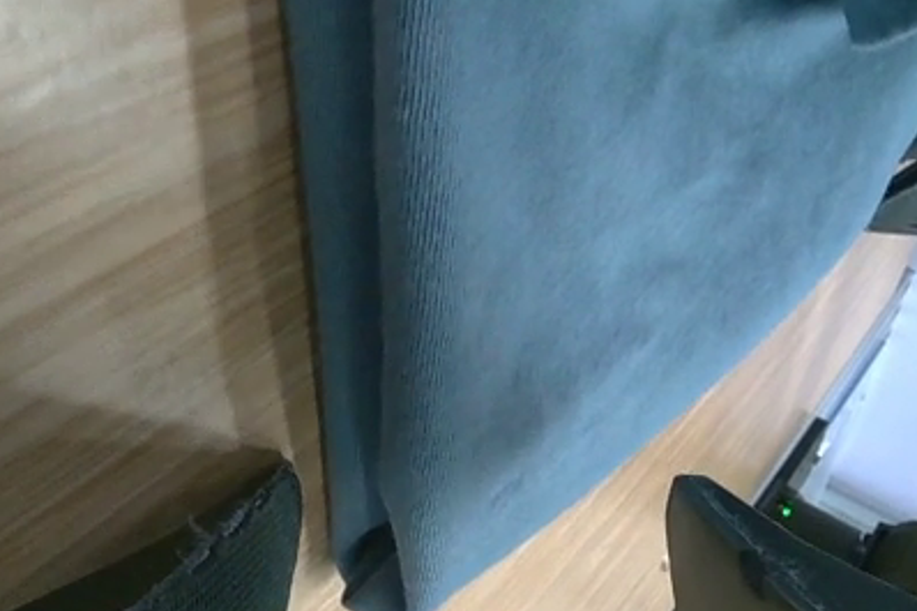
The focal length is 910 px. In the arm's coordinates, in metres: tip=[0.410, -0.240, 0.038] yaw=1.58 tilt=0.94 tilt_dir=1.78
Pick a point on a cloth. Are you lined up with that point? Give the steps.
Cloth: at (623, 54)
Where the gripper would land if lowered straight down: (470, 467)
Gap right in the image ≈ 0.046 m
Gap up in the image ≈ 0.055 m
Image right, in the arm's axes = (cos(yaw), sin(yaw)) = (cos(1.58), sin(1.58)) = (-0.009, 1.000)
Image up, in the arm's axes = (-sin(yaw), cos(yaw)) = (-1.000, -0.009)
Move = gap right × image right + gap up × image up = 0.046 × (-0.009, 1.000) + 0.055 × (-1.000, -0.009) = (-0.055, 0.046) m
New position = tip + move = (0.410, -0.240) + (-0.055, 0.046) = (0.355, -0.194) m
Length of the move = √((-0.055)² + 0.046²) = 0.072 m
Lined up (within 0.02 m)? 0.072 ≥ 0.02, so no
